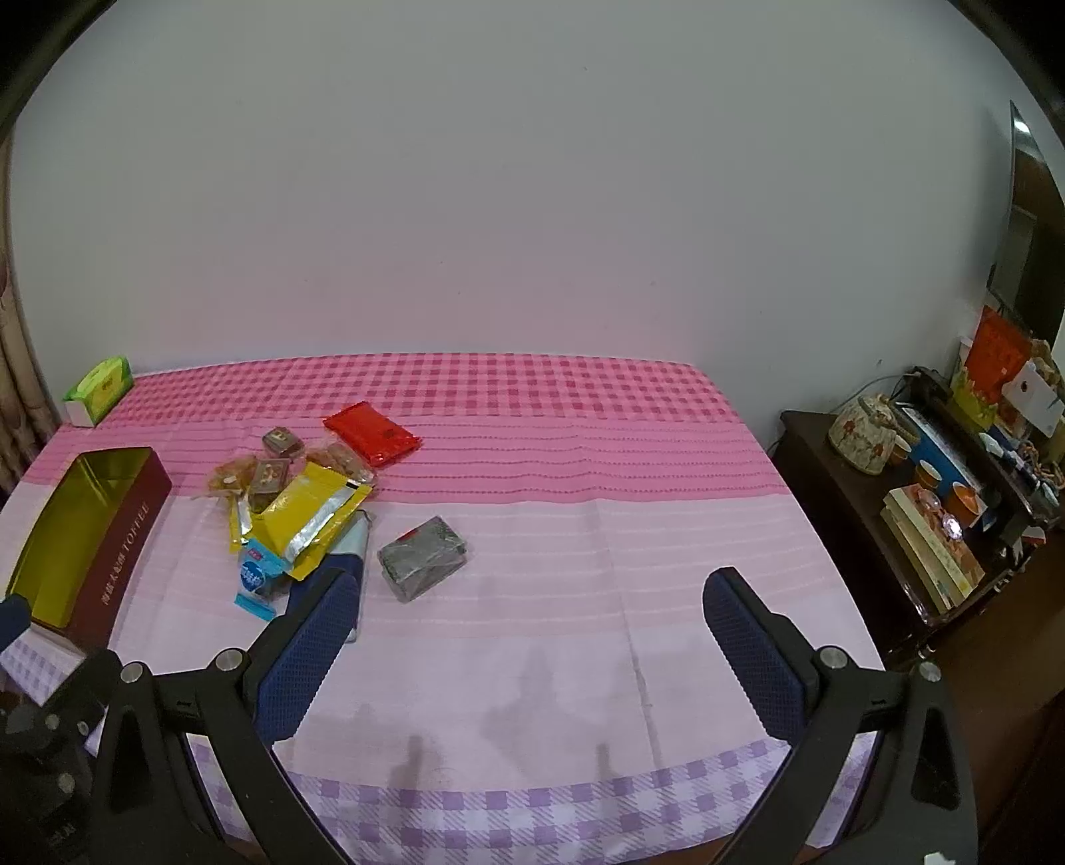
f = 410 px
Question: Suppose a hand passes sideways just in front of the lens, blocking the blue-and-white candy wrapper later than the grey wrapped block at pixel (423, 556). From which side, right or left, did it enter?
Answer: right

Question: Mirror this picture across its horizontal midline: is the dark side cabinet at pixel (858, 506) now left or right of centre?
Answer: right

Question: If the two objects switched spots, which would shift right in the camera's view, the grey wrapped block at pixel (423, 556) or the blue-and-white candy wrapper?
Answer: the blue-and-white candy wrapper

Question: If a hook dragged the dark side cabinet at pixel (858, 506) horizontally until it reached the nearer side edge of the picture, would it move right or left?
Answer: right

